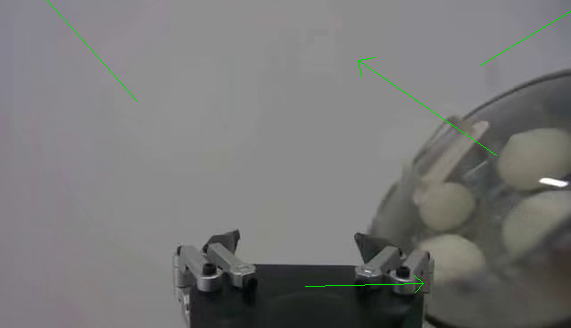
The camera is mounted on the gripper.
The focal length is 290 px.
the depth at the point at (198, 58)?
60.4 cm

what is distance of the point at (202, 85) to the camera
60.7 cm

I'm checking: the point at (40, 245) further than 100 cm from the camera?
no

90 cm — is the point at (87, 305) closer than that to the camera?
yes

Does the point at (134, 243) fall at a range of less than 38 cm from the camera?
no

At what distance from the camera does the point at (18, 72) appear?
56.3 cm

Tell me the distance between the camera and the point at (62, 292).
59.9 cm

